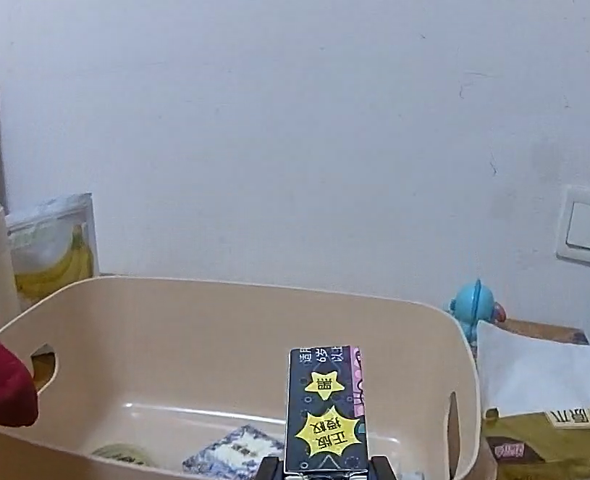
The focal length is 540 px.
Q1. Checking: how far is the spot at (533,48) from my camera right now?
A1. approx. 54.2 centimeters

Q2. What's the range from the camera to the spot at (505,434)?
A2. approx. 30.2 centimeters

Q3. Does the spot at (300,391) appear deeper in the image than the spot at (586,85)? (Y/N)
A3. N

